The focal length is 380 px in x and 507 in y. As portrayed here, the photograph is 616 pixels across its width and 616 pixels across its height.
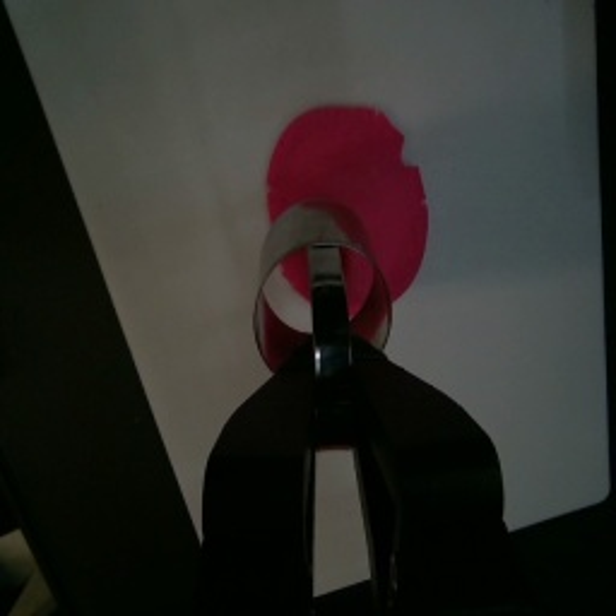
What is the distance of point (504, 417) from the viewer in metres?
0.26

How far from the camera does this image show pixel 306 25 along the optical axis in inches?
8.39

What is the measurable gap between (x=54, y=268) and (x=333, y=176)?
0.18 meters

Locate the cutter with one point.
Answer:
(321,280)

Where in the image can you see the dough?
(357, 193)

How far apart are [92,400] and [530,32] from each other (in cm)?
32.4

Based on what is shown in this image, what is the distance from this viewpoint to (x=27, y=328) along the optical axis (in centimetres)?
24.6

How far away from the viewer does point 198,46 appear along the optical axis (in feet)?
0.70

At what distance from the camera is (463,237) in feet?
0.77

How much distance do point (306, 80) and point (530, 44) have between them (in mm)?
130

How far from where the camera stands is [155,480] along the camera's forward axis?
0.27 metres

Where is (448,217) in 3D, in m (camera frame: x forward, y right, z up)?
(0.233, 0.089, 0.042)

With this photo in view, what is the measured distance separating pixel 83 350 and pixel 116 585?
0.14 m

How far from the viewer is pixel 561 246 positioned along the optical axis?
23.8 cm

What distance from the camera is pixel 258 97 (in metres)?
0.22

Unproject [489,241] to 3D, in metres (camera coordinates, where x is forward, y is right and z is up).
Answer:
(0.236, 0.116, 0.032)
